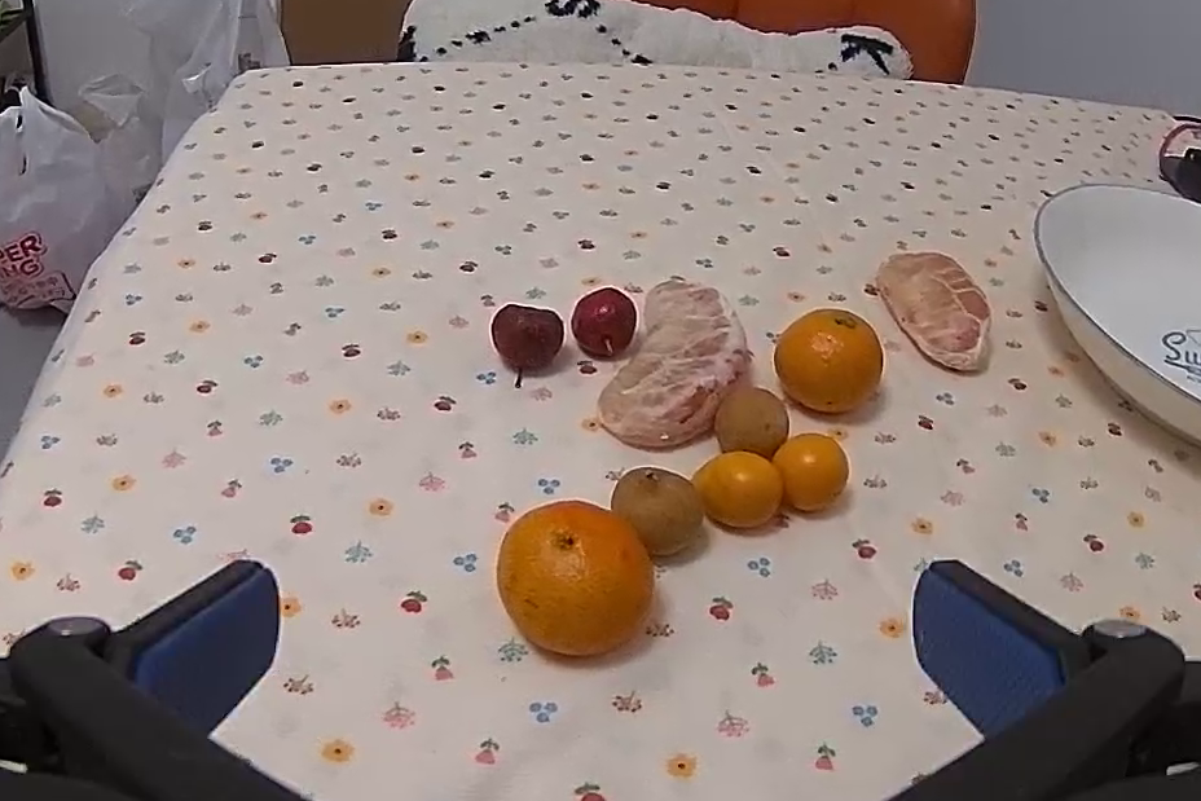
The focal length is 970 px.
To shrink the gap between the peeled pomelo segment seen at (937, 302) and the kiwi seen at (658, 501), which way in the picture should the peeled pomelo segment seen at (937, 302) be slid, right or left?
left
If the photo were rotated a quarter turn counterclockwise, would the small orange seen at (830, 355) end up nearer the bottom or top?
top
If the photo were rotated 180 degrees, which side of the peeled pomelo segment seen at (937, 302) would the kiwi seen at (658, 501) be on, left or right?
right
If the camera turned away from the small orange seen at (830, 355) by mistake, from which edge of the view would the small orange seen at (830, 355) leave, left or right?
right
